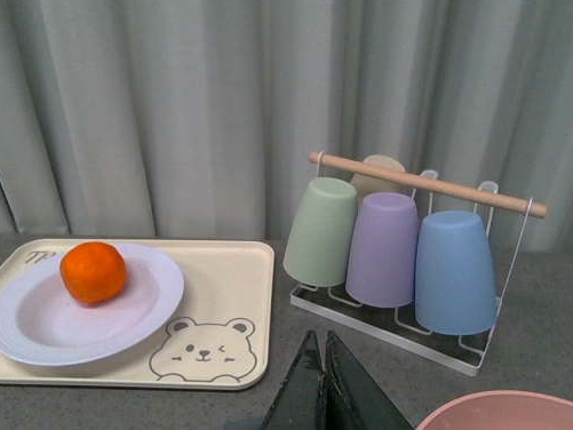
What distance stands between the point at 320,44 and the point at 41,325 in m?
0.487

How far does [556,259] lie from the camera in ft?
2.244

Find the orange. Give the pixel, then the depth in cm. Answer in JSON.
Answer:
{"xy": [94, 272], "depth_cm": 53.5}

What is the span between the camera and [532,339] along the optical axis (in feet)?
1.730

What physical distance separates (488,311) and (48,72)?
0.615 metres

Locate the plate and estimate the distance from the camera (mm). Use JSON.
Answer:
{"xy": [32, 331], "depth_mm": 505}

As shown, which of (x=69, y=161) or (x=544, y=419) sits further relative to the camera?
(x=69, y=161)

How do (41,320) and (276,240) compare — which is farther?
(276,240)

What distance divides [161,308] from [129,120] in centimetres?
27.5

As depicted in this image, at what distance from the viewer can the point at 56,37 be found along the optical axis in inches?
21.84

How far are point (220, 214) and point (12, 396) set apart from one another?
1.193ft

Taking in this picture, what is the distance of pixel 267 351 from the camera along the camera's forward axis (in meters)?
0.493

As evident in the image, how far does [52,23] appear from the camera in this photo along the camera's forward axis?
547 millimetres

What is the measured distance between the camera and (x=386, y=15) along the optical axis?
0.597m

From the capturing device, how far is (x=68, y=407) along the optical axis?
43.0 cm

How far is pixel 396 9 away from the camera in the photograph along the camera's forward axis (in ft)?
1.919

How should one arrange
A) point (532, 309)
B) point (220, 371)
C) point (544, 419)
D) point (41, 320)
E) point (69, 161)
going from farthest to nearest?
point (69, 161) > point (532, 309) > point (41, 320) > point (220, 371) > point (544, 419)

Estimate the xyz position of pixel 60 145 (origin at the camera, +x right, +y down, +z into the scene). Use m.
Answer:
(-0.336, -0.102, 0.667)

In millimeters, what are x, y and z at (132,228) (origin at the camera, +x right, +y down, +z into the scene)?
(-247, 21, 718)
